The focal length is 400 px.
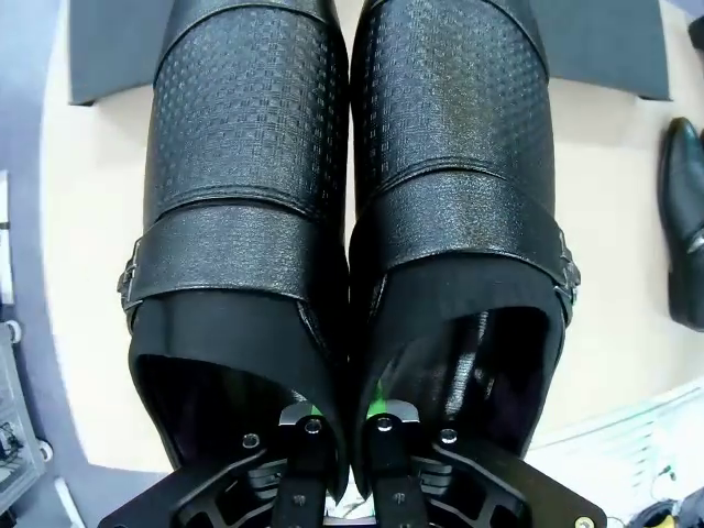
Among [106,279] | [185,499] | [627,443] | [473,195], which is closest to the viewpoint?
[185,499]

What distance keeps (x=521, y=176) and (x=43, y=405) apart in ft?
5.730

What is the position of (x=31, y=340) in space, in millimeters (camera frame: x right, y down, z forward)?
(-1219, 269, 1154)

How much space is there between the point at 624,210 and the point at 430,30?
40.8 centimetres

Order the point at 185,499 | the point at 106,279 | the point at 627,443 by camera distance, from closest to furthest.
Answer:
the point at 185,499
the point at 106,279
the point at 627,443

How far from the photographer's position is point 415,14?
10.9 centimetres

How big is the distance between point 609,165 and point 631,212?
0.210 ft

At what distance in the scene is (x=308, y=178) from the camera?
11.0 cm

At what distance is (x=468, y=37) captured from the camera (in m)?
0.106

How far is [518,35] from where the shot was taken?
4.27 inches

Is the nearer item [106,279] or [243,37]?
[243,37]

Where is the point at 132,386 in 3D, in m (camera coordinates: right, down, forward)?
(-0.220, 0.117, 0.348)

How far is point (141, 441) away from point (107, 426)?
0.042 meters

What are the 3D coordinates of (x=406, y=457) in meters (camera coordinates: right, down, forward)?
(0.014, 0.048, 0.095)

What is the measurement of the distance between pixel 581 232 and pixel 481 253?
36.4 cm

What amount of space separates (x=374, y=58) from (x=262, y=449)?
0.409ft

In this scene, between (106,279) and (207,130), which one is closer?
(207,130)

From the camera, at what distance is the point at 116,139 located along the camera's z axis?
32.7 centimetres

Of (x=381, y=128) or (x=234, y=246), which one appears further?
(x=381, y=128)

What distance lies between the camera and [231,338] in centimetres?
8.7

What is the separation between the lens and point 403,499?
7.9 cm

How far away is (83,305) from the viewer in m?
0.336

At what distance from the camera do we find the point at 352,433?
106 mm
